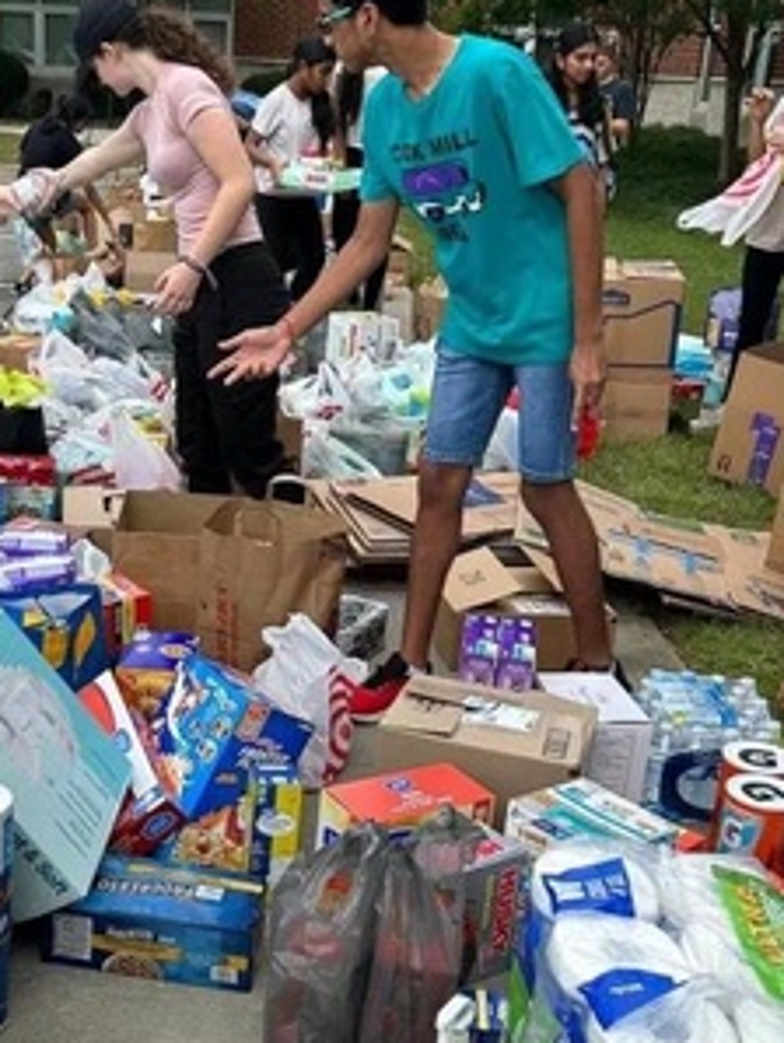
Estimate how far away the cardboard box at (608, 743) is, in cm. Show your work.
Edge pixels: (574, 670), (638, 803)
Actual span ≈ 35.0 cm
Apparent span = √((638 − 574)² + (803 − 670)²) = 148 px
Focal length ≈ 1530 px
Depth = focal length × actual span ÷ apparent span = 1530 × 35.0 ÷ 148 = 361.8 cm
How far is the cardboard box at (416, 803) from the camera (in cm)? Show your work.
Edge pixels: (317, 815), (492, 796)
Actual span ≈ 35.5 cm
Apparent span = √((492 − 317)² + (815 − 796)²) = 176 px
Depth = focal length × actual span ÷ apparent span = 1530 × 35.5 ÷ 176 = 308.6 cm
